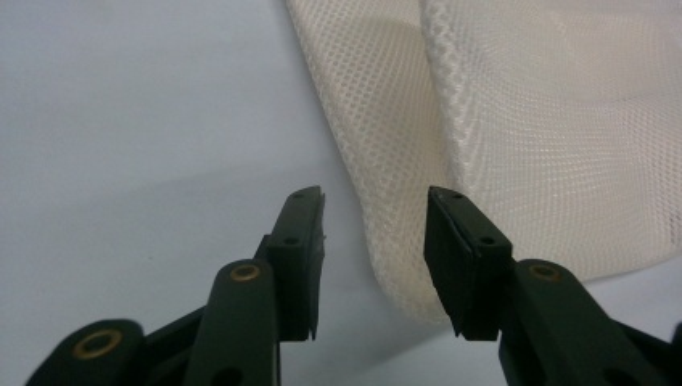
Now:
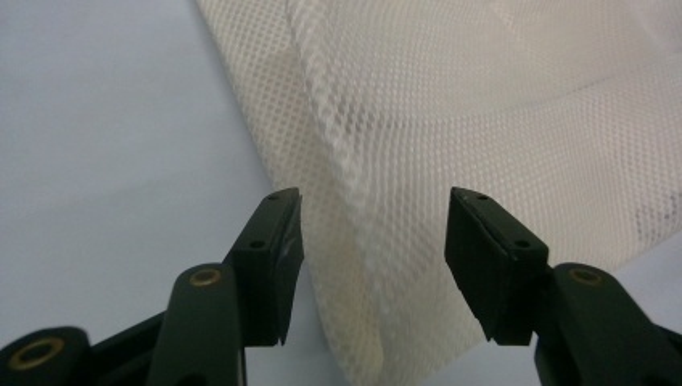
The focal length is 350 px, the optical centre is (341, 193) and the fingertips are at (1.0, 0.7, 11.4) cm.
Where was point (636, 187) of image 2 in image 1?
[671, 194]
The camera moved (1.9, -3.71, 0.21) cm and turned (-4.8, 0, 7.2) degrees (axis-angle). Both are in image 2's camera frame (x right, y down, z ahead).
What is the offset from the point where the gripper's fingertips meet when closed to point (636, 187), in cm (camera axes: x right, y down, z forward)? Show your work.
Match in image 1: (671, 194)
Lens distortion: small
Corrected for the turn = (671, 194) rotated by (4.8, 0, -7.2) degrees = (669, 123)
Parallax in y = 123 - 187 = -64 px
Pixels from centre = 123 - 193 = -70 px
Depth = (focal length · move down - pixels from centre · move ahead) / parallax = (350 · (-3.71) - (-70) · 0.21) / (-64) = (-1298.5 - (-14.7)) / (-64) = -1283.8 / (-64) = 20.1 cm
Right of the camera ≈ 17.1 cm
Down from the camera ≈ -0.3 cm
From the fingertips = (right, down, depth) - fingertips = (17.1, -0.3, 20.1) - (1.0, 0.7, 11.4) = (16.1, -1.0, 8.7) cm
If I closed now, would that point be between the fingertips? no
